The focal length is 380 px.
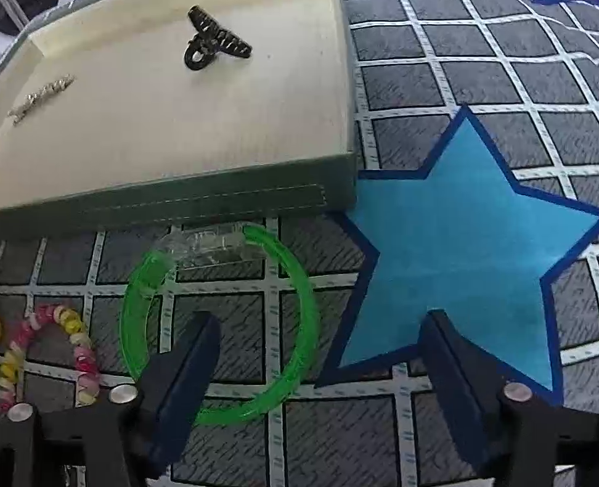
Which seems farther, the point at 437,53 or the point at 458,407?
the point at 437,53

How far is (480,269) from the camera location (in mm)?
128

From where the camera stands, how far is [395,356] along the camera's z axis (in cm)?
12.1

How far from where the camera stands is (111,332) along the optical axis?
14.3 centimetres

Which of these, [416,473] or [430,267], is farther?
[430,267]

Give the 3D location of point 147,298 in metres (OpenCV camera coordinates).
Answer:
(-0.061, 0.023, 0.144)

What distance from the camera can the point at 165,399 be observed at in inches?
2.99

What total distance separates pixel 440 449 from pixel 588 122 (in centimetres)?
16.9

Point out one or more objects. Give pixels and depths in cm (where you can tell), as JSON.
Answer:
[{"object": "checked desk", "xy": [452, 61], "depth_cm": 17.4}, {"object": "translucent green plastic bangle", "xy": [218, 326]}]

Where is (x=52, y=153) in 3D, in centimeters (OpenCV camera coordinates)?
(-15.6, -5.4, 19.7)

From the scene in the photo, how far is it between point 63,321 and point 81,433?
9.5cm

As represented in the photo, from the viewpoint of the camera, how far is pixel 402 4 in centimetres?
20.6

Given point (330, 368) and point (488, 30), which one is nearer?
point (330, 368)

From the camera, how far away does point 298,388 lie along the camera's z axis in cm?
12.3

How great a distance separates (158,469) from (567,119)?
21.2 centimetres

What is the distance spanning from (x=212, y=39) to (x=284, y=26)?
4.9cm

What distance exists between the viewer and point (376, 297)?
0.131m

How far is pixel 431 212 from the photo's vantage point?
0.463ft
